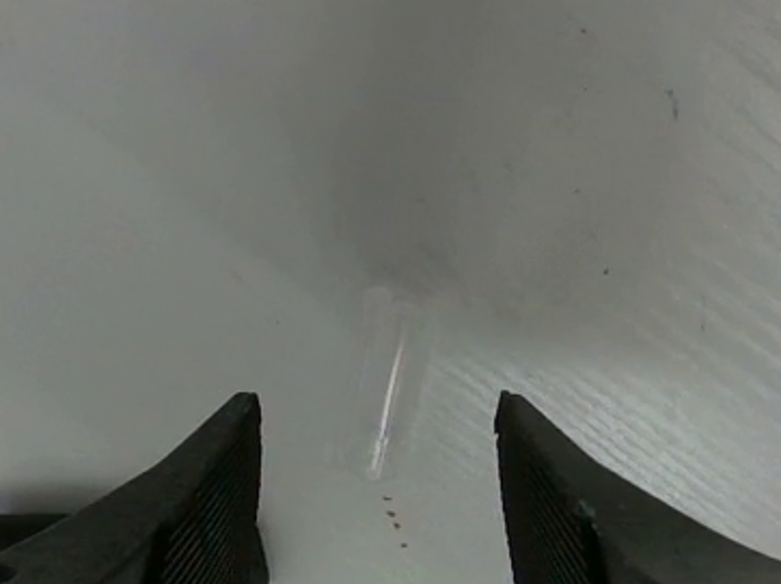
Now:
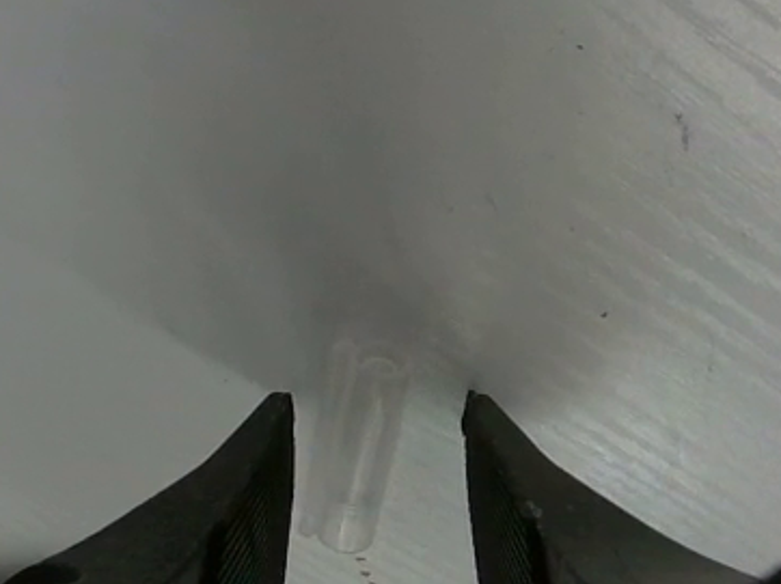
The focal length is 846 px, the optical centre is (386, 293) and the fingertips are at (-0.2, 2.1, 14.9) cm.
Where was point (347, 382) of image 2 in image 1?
[376, 323]
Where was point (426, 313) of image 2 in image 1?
[447, 264]
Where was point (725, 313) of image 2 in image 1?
[715, 275]
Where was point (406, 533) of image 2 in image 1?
[430, 475]
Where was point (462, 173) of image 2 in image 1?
[483, 140]
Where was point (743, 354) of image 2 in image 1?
[732, 313]
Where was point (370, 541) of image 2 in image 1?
[396, 477]
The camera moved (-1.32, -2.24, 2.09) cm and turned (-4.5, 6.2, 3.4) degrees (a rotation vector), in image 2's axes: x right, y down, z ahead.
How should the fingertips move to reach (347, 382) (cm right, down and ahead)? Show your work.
In image 1: (376, 323)
Lens distortion: small
Without the rotation = (376, 323) rotated by (4.5, -6.2, -3.4) degrees = (284, 260)
Disparity in y = 260 − 382 = -122 px
Pixels from centre = 260 − 293 = -33 px
Depth = (focal length × move down − pixels from centre × move ahead) ÷ disparity = (846 × (-2.24) − (-33) × 2.09) ÷ (-122) = (-1895.04 − (-68.97)) ÷ (-122) = -1826.07 ÷ (-122) = 15.0 cm
Right of the camera = (x − centre x) × depth ÷ focal length = (347 − 386) × 15.0 ÷ 846 = -0.7 cm
Down from the camera = (y − centre y) × depth ÷ focal length = (382 − 293) × 15.0 ÷ 846 = 1.6 cm
Offset = (right, down, depth) − fingertips = (-0.7, 1.6, 15.0) − (-0.2, 2.1, 14.9) = (-0.5, -0.5, 0.1) cm
Between the fingers? yes
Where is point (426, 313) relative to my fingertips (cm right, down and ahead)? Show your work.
In image 1: (447, 264)
Lens distortion: small
Without the rotation = (447, 264) rotated by (4.5, -6.2, -3.4) degrees = (352, 196)
Disparity in y = 196 − 313 = -117 px
Pixels from centre = 196 − 293 = -97 px
Depth = (focal length × move down − pixels from centre × move ahead) ÷ disparity = (846 × (-2.24) − (-97) × 2.09) ÷ (-117) = (-1895.04 − (-202.73)) ÷ (-117) = -1692.31 ÷ (-117) = 14.5 cm
Right of the camera = (x − centre x) × depth ÷ focal length = (426 − 386) × 14.5 ÷ 846 = 0.7 cm
Down from the camera = (y − centre y) × depth ÷ focal length = (313 − 293) × 14.5 ÷ 846 = 0.3 cm
Offset = (right, down, depth) − fingertips = (0.7, 0.3, 14.5) − (-0.2, 2.1, 14.9) = (0.9, -1.8, -0.4) cm
Between the fingers? maybe
